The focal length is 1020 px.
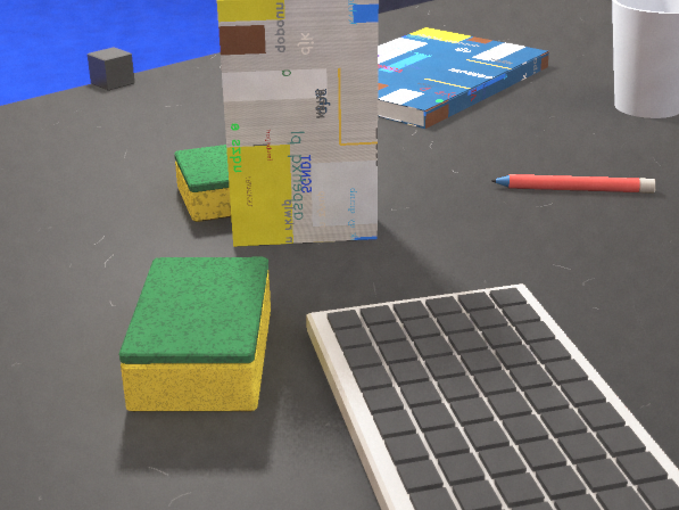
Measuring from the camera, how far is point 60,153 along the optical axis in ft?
2.69

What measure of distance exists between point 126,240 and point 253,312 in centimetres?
18.5

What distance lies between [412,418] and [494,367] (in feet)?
0.19

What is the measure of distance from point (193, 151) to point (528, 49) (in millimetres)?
409

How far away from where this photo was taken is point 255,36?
60.7 centimetres

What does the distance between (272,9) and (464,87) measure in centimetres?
33.7

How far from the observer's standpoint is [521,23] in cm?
114.7

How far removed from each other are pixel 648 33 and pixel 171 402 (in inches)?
20.95

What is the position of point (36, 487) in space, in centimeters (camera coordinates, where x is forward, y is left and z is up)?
(46.3, 13.7, -10.5)

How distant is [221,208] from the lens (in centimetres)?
70.4

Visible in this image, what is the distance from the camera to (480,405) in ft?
1.59

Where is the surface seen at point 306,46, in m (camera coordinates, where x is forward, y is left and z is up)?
(0.613, 0.020, 0.125)

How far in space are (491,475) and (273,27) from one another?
0.30 meters

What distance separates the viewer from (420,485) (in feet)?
1.43

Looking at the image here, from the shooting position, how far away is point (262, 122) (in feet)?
2.08

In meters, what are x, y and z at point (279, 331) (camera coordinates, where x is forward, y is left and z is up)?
(0.578, 0.034, -0.043)

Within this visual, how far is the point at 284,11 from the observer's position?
602mm

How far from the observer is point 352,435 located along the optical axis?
48.8 cm
